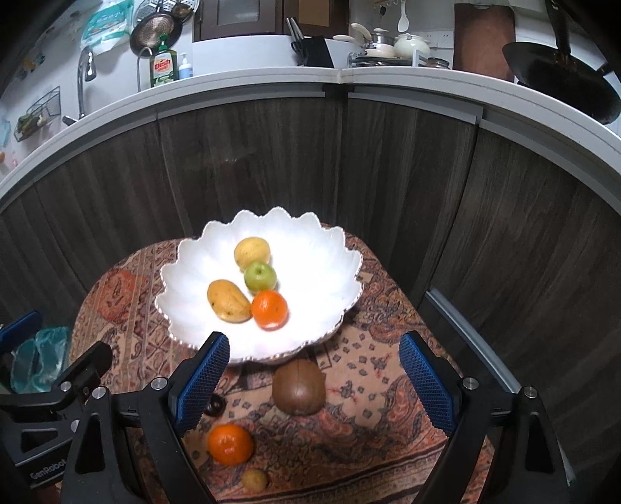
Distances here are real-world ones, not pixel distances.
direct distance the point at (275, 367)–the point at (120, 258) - 21.9 inches
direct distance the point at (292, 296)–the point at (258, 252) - 3.2 inches
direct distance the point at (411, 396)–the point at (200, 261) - 14.3 inches
